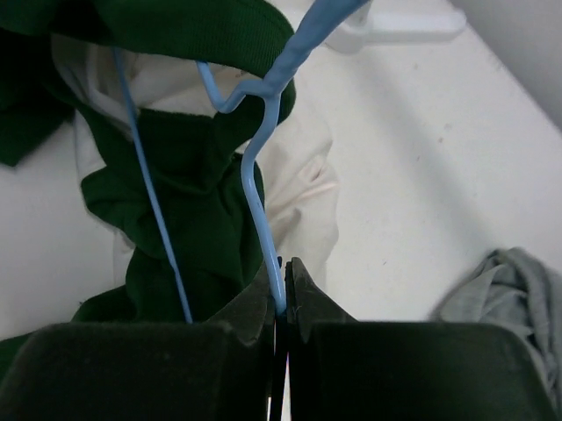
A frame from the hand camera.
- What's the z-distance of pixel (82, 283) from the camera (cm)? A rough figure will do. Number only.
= 22
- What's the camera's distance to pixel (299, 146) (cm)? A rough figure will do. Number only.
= 24
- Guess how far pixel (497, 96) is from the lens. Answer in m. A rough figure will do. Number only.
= 0.45
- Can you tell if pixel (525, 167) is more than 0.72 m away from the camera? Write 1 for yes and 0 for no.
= 0
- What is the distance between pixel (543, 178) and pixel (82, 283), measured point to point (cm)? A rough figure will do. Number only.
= 49
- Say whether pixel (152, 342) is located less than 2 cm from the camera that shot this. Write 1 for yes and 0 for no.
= 0
